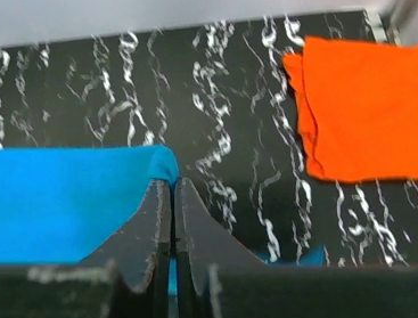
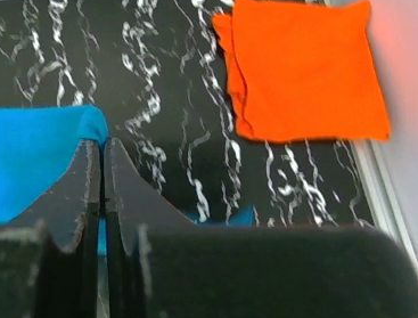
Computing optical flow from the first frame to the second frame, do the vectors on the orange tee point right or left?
Left.
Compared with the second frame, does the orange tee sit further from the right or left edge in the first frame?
Left.
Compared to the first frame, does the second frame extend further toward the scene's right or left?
Right.
